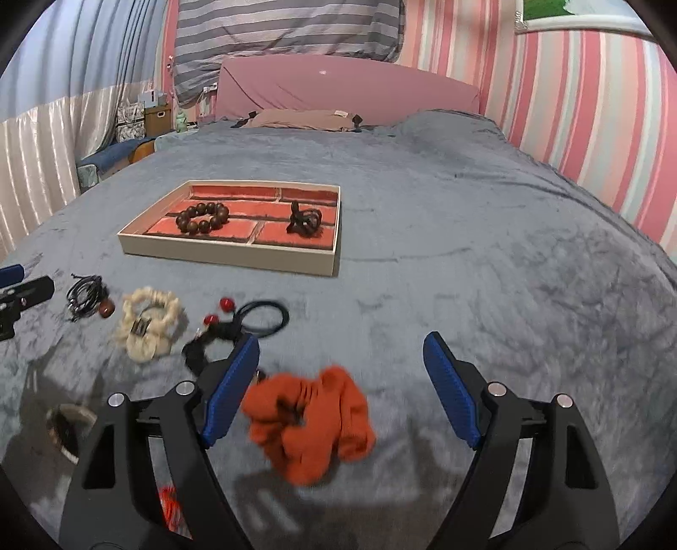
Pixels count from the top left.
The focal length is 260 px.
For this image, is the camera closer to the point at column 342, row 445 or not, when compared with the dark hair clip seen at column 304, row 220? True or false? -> true
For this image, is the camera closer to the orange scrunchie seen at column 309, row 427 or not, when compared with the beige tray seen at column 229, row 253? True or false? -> true
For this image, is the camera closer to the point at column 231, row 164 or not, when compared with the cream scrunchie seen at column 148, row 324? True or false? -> false
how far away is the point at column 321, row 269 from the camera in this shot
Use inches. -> 12.0 in
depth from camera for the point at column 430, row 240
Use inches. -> 16.3 in
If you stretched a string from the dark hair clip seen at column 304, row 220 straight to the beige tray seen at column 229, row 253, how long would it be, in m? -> 0.120 m
